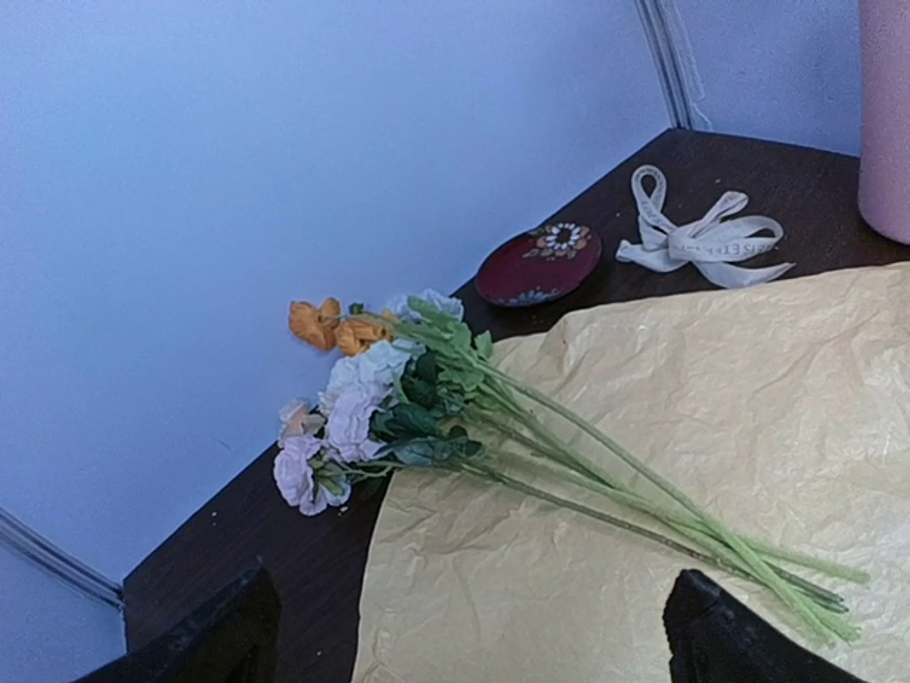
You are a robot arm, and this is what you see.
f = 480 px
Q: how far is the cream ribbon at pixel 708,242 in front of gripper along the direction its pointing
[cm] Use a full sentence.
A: Looking down the gripper's axis, the fingertips are behind the cream ribbon at pixel 708,242 by 38 centimetres.
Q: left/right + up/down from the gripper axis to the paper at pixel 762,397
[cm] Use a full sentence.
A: The sideways and vertical offset from the gripper's axis to the paper at pixel 762,397 is 22 centimetres right and 7 centimetres down.
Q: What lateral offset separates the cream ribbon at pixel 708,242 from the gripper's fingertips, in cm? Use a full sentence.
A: Seen from the wrist camera, the cream ribbon at pixel 708,242 is offset from the fingertips by 24 centimetres right.
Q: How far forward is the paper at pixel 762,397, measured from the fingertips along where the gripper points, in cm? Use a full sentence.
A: In the gripper's forward direction, the gap from the tips to the paper at pixel 762,397 measures 21 centimetres.
